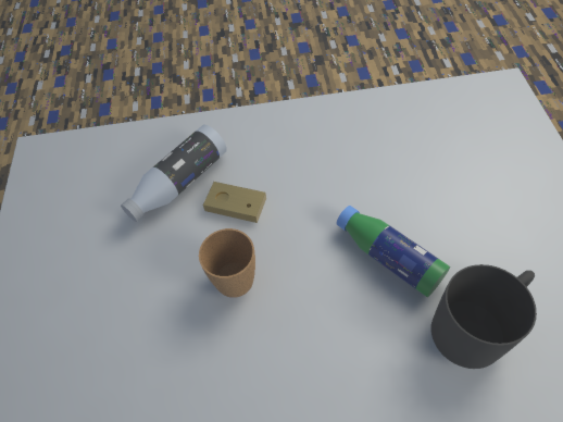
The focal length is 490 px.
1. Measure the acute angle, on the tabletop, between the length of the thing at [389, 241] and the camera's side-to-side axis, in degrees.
43 deg.
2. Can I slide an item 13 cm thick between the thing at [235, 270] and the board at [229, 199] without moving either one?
No.
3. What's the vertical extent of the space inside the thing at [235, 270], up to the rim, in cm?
7 cm.
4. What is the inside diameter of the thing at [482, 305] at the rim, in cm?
8 cm.
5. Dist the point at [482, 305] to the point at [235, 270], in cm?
29 cm.
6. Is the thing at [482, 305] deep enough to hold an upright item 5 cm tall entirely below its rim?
Yes.
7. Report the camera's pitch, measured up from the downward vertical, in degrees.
34 deg.
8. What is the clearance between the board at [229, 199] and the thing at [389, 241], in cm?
10 cm.
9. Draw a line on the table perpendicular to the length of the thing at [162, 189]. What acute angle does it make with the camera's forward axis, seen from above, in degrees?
50 deg.
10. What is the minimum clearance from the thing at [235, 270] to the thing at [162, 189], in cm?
11 cm.
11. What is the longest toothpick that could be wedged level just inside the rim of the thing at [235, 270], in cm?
6 cm.
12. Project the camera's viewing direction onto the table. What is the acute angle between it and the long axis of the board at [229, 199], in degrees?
69 deg.
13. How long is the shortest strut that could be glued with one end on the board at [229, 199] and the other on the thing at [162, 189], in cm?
2 cm.
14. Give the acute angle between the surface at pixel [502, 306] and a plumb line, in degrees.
2 deg.
